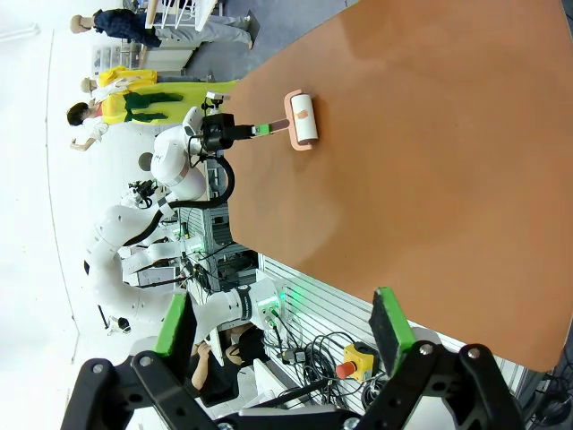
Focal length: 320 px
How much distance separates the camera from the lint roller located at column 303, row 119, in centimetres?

Around 68.0 centimeters

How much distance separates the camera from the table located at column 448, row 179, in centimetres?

Around 43.5 centimeters

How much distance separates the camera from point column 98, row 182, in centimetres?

Around 350.8 centimeters

